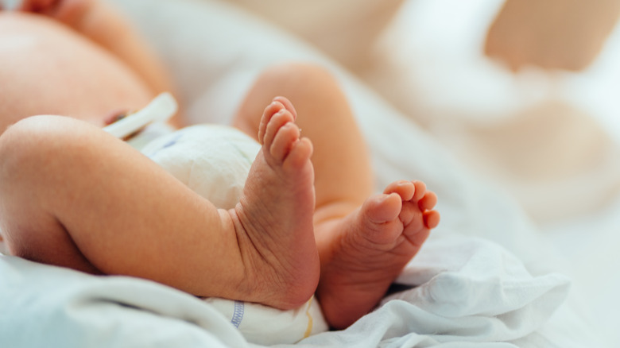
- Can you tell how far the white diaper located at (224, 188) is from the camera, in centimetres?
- 31.3 cm
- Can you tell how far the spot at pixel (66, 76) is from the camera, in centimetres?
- 36.4 cm
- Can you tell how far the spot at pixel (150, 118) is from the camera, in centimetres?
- 34.4 cm
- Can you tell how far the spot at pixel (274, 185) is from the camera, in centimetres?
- 28.2 cm
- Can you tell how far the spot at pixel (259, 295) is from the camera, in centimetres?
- 29.7 cm
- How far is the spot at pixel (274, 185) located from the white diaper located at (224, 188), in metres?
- 0.037 m
